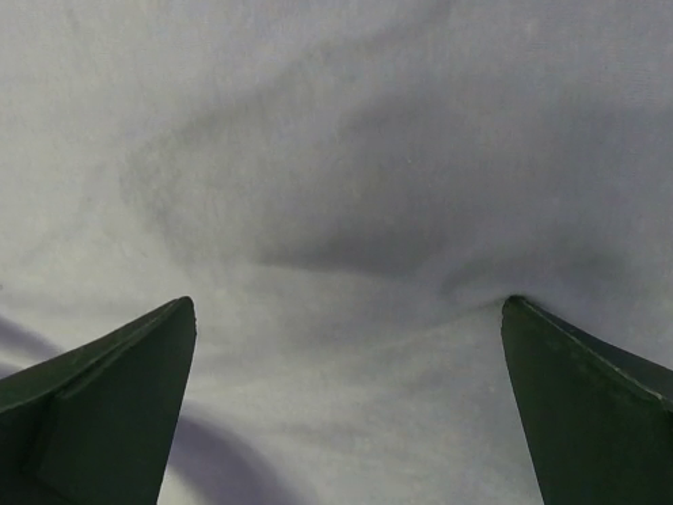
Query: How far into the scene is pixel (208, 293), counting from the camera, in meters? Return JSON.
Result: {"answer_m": 0.178}
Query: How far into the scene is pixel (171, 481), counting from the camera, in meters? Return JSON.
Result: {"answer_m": 0.236}
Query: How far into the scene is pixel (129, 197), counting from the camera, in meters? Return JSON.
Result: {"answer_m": 0.169}
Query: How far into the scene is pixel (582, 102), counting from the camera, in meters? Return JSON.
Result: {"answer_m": 0.120}
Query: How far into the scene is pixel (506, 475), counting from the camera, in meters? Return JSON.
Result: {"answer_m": 0.179}
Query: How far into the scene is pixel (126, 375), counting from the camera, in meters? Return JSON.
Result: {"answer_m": 0.105}
